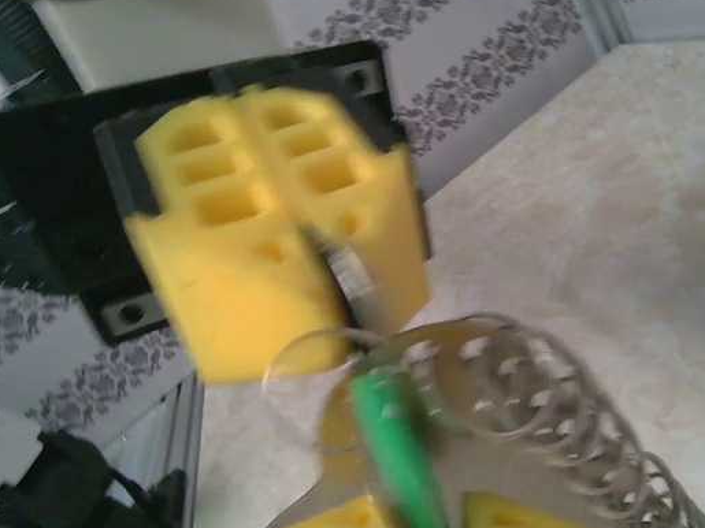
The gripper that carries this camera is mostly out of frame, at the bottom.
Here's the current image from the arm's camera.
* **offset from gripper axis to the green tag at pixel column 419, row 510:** 0.002 meters to the left / 0.018 meters up
